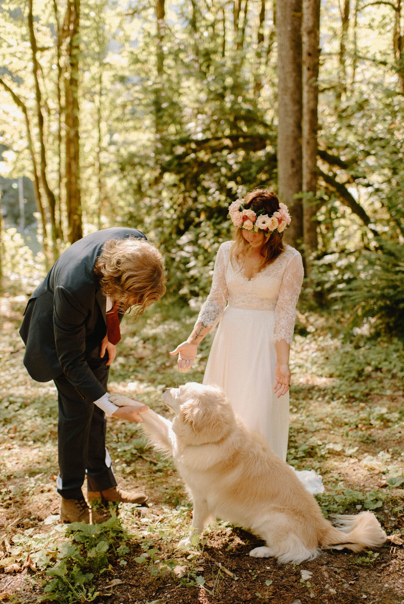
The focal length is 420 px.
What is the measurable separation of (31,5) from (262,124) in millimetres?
5947

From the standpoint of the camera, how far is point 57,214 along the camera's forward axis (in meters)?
14.1

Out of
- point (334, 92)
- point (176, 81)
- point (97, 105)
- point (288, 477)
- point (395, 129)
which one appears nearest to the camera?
point (288, 477)

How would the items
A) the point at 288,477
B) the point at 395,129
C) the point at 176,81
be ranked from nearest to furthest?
the point at 288,477
the point at 395,129
the point at 176,81

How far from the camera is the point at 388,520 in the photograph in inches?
117

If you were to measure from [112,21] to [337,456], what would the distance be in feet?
45.2

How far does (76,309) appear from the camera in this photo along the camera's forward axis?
2.50 meters

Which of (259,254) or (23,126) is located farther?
(23,126)

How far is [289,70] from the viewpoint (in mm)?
7230

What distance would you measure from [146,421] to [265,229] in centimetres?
161

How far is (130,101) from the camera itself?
31.3 feet

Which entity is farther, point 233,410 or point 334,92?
point 334,92

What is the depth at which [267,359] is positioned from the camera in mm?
3094

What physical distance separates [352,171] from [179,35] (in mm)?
7948

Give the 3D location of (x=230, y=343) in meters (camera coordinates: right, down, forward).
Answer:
(0.22, 0.32, 3.20)

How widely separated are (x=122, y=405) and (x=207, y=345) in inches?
167

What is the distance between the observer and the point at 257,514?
266 centimetres

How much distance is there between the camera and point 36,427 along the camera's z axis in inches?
175

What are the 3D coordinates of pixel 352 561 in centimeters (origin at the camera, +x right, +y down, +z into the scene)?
(95, 164, 262)

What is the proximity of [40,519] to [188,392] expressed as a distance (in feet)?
5.23

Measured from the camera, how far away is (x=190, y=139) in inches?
353

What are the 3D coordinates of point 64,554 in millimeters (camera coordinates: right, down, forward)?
(-818, 1507, 2473)
